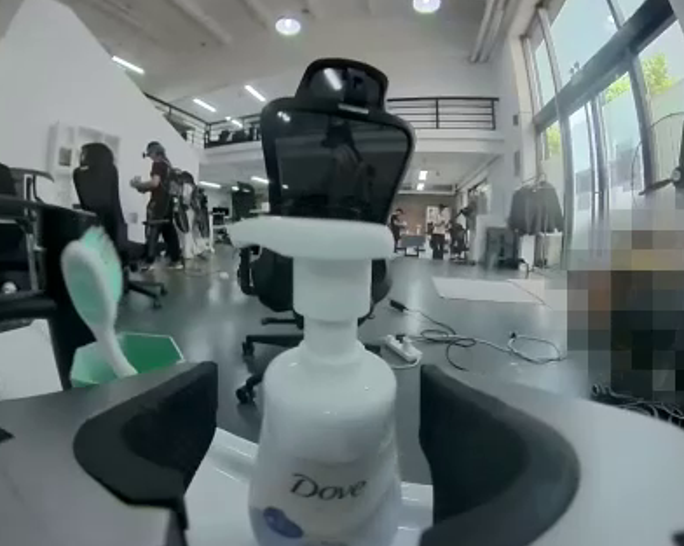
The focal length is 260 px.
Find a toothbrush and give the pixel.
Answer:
(95, 292)

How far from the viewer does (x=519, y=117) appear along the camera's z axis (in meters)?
4.206

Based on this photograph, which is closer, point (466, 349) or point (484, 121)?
point (466, 349)

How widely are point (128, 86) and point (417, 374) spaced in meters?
5.507

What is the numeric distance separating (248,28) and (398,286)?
7.259 meters

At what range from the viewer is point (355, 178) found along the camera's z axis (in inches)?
32.79

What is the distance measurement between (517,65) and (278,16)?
561.8 centimetres

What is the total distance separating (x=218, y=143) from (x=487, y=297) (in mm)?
7850

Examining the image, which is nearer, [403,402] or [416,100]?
[403,402]

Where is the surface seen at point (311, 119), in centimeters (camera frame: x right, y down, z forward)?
(-8.7, -46.1, 71.3)

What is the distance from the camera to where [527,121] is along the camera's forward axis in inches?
161.77

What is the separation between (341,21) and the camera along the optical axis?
474.2 centimetres

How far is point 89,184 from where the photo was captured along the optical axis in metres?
1.305

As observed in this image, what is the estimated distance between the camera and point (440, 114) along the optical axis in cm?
547.5

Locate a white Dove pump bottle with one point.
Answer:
(316, 442)

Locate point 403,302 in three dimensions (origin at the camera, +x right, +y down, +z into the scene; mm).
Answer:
(565, 275, 2421)

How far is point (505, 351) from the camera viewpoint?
1493 millimetres

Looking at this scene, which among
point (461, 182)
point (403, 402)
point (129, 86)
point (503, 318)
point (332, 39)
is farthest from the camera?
point (461, 182)

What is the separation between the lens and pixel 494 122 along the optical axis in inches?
206.89
